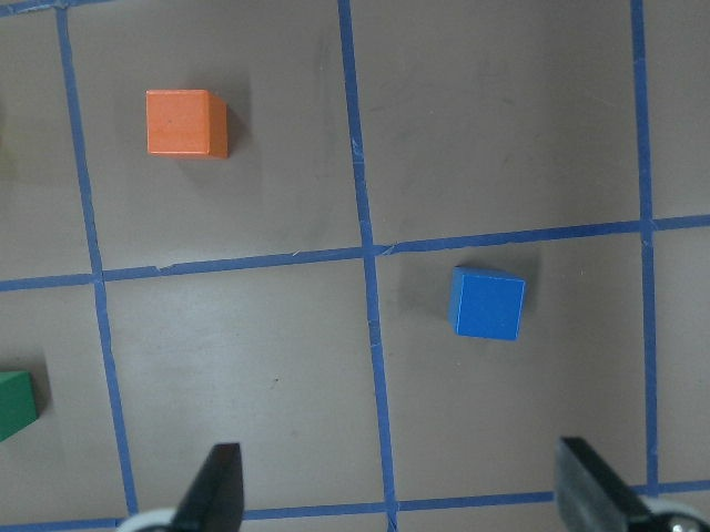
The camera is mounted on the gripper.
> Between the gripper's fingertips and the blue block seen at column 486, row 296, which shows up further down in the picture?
the gripper's fingertips
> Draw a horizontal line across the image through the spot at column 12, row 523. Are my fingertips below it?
no
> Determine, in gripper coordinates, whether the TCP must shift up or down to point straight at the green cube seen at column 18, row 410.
down
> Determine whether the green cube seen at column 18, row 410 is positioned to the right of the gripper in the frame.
no
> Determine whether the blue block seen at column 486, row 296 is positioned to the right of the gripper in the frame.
yes
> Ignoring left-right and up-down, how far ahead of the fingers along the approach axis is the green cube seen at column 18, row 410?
11.4 inches
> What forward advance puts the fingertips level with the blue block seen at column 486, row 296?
9.4 inches
